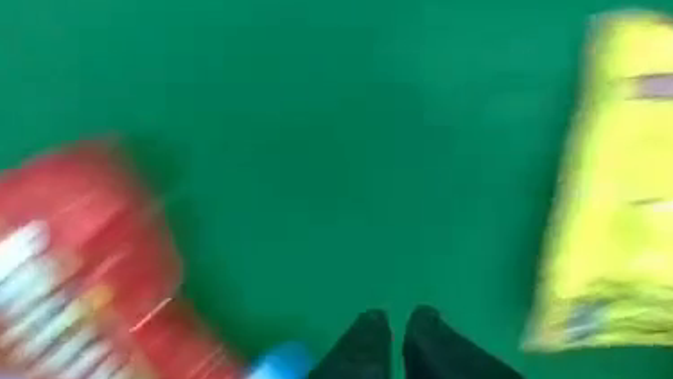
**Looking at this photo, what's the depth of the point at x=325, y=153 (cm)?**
14.3cm

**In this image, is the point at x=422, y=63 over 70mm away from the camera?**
yes

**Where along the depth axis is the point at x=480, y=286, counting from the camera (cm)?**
15.4cm

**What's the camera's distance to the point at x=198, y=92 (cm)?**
13.8cm

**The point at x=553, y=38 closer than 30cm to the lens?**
yes

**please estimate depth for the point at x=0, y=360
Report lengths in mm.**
148mm

